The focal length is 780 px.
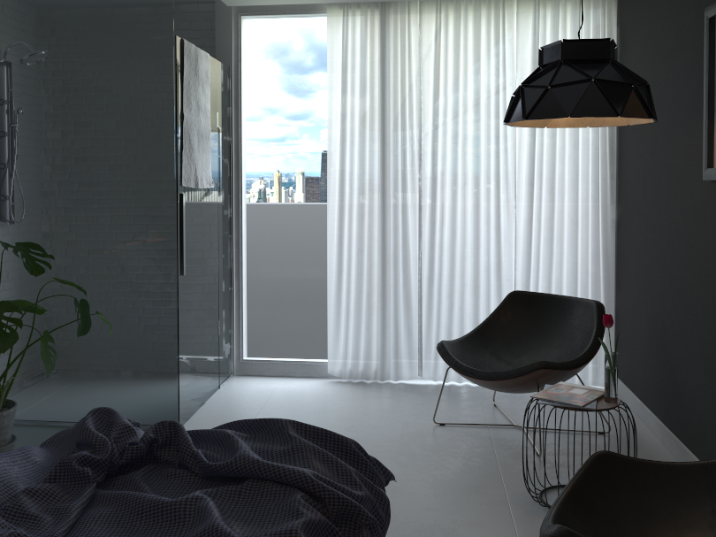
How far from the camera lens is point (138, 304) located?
13.7 ft

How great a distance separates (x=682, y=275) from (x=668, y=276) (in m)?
0.22

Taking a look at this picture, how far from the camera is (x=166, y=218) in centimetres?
410

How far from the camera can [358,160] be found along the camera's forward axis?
202 inches

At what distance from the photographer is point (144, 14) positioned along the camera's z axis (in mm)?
3988

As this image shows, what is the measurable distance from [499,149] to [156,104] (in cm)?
220

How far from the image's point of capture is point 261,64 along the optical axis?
5.21 metres

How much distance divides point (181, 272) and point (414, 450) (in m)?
1.52

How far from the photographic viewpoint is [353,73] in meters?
5.03

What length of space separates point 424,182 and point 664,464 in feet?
9.33

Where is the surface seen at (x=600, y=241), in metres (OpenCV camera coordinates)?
(1.55, -0.17, 5.06)

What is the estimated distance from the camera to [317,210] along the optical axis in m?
5.29

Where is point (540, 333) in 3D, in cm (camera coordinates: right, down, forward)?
(103, 36, 452)

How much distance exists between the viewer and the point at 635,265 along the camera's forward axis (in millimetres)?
4596

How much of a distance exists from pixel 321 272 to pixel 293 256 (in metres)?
0.22

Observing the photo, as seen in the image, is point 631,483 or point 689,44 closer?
point 631,483

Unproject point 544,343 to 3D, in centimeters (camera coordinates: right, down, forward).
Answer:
(104, 42, 447)

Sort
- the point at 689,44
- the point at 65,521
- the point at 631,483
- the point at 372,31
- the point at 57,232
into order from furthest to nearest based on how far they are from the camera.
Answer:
the point at 372,31, the point at 57,232, the point at 689,44, the point at 631,483, the point at 65,521

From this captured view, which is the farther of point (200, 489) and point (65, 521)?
point (200, 489)

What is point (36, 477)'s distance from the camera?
6.89 ft

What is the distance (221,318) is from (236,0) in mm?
2034

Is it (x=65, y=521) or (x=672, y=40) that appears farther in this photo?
(x=672, y=40)

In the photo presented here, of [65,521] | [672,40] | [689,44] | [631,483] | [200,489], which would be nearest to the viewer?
[65,521]
